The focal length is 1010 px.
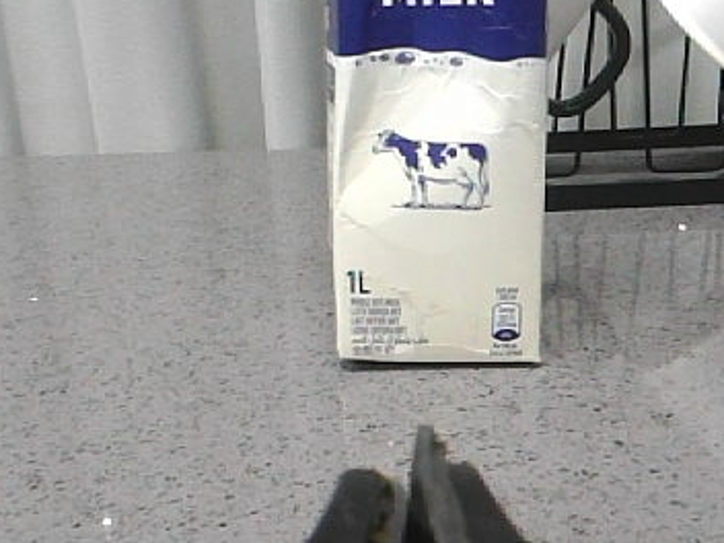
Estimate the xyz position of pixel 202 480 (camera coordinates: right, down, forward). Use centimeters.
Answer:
(-4.8, 6.3, 30.7)

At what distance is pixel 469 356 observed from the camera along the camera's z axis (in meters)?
0.365

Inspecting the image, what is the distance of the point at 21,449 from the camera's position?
0.331 m

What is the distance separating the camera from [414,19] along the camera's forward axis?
1.073 ft

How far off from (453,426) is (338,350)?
5.9 centimetres

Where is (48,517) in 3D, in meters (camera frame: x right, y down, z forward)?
(-0.090, 0.070, 0.293)

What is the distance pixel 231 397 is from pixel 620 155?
1.153 ft

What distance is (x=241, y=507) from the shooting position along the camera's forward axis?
292mm

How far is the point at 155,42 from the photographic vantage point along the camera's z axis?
0.701 metres

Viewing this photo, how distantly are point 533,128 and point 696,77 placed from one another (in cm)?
36.9

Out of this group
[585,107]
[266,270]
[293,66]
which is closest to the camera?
[266,270]

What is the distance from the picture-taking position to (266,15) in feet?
2.250

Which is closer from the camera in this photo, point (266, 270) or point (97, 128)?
point (266, 270)

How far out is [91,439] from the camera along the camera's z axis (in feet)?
1.103

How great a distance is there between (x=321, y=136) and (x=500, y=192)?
392 millimetres

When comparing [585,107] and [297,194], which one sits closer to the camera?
[585,107]

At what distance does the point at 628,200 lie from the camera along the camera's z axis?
54.8cm

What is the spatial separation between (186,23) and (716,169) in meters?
0.367

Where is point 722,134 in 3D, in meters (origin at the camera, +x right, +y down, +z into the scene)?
(0.224, -0.085, 0.627)

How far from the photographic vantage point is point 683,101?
652 mm

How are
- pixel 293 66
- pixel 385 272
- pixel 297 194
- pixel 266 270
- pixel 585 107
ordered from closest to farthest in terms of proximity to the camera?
pixel 385 272 < pixel 266 270 < pixel 585 107 < pixel 297 194 < pixel 293 66

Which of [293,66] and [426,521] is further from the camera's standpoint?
[293,66]

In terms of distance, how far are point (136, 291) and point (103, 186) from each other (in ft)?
0.648
